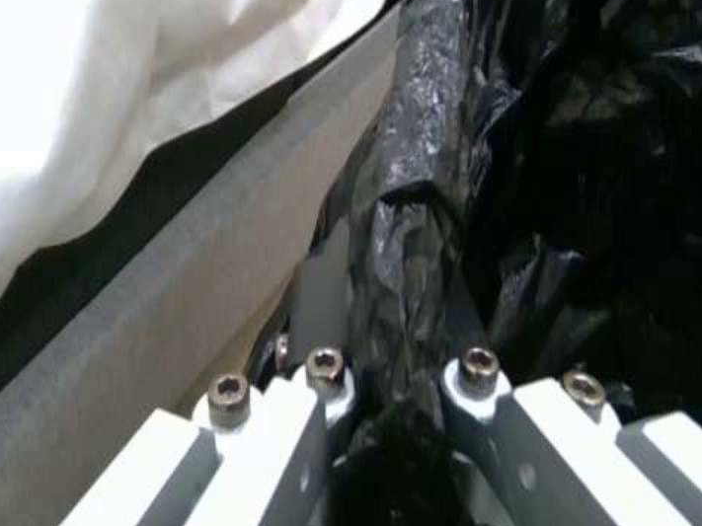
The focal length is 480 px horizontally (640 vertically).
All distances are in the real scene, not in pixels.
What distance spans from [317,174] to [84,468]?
0.323m

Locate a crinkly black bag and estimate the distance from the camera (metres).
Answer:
(604, 175), 0.188 metres

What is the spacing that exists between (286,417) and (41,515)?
14.24 inches

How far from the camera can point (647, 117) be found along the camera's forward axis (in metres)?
0.175

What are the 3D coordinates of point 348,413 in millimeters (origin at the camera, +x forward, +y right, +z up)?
(95, -1, -22)

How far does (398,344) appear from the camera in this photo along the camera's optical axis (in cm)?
9.7

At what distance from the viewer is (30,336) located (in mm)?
288

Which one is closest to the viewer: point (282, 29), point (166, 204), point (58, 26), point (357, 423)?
point (357, 423)

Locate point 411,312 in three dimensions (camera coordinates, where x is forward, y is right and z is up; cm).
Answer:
(9.9, 1.2, -0.8)

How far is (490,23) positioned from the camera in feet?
0.491

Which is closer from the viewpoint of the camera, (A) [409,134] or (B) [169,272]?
(A) [409,134]

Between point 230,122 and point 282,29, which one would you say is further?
point 230,122

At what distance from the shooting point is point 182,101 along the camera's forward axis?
10.81 inches

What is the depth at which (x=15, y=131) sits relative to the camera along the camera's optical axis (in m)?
0.149

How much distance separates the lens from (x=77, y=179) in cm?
18.5

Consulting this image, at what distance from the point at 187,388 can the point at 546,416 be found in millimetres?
460

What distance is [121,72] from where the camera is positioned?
18.6cm

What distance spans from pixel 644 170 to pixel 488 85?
77 mm
